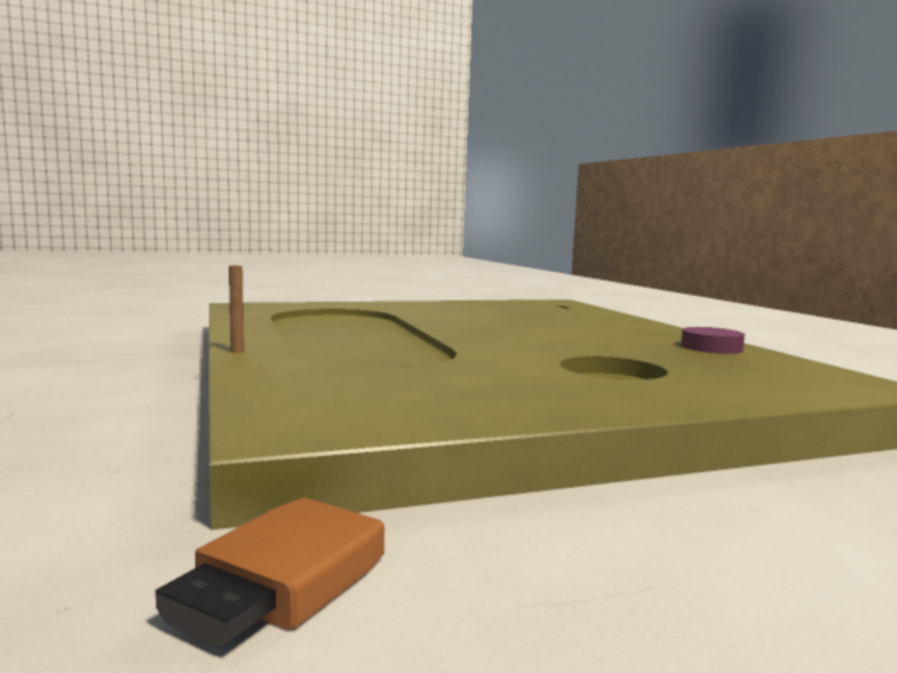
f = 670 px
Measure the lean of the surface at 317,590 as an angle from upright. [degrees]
0°

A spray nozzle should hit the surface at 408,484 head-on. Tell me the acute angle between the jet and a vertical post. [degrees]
90°

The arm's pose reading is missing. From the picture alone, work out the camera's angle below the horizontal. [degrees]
10°

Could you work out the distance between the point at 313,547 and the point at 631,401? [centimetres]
10 centimetres

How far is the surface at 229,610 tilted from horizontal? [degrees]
1°

